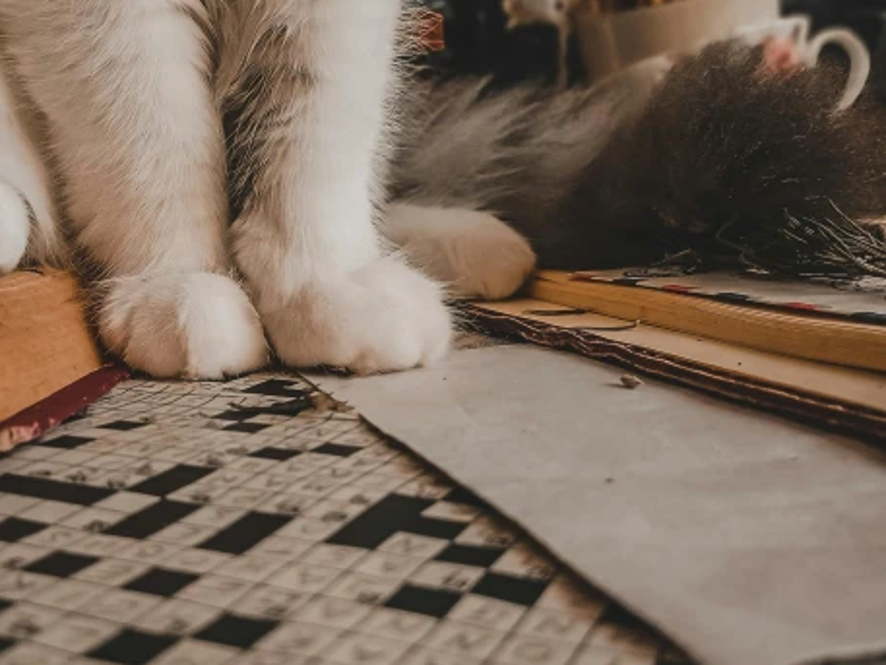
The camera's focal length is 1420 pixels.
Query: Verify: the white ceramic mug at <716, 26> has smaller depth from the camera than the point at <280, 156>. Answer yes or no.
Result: no
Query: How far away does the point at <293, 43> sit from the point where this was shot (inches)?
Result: The depth is 14.8 inches.
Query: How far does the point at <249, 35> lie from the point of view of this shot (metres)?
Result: Close to 0.382 metres.
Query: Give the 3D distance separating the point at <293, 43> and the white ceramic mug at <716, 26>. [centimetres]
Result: 22.6 centimetres or so.
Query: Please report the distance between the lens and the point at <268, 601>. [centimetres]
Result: Maybe 21.8 centimetres.
